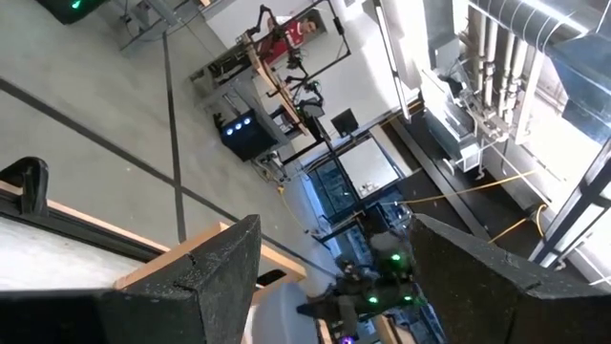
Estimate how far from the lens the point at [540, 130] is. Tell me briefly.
The point at [540, 130] appears at a camera distance of 3.63 m.

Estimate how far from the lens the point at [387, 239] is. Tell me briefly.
The point at [387, 239] appears at a camera distance of 0.54 m.

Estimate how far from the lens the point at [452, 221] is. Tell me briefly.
The point at [452, 221] appears at a camera distance of 4.87 m.

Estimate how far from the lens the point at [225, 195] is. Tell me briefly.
The point at [225, 195] appears at a camera distance of 3.09 m.

